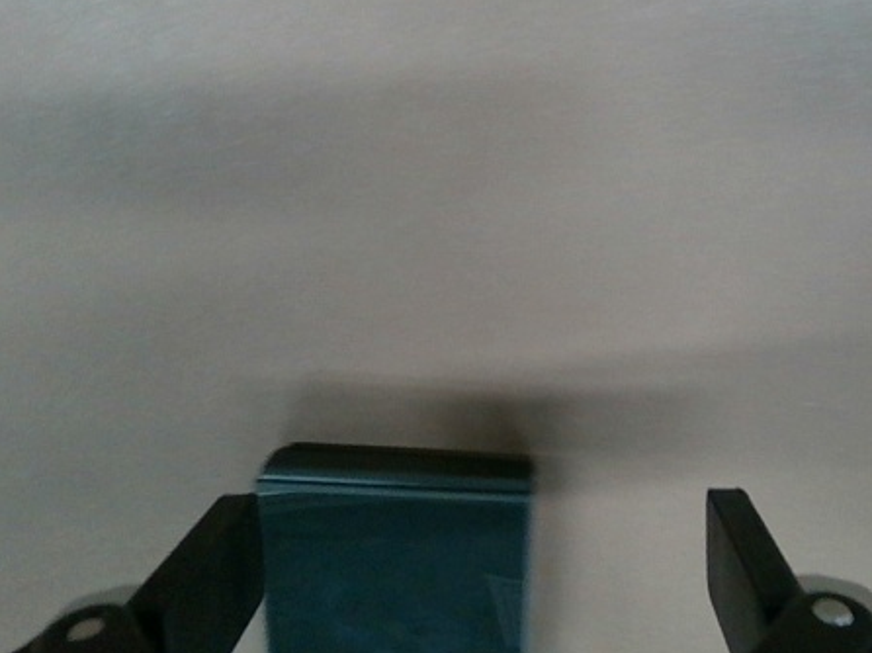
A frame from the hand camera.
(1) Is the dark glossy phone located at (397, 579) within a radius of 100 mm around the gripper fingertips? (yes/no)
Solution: yes
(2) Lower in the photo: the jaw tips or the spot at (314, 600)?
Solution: the spot at (314, 600)
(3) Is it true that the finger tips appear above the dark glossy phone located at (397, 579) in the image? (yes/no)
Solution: yes
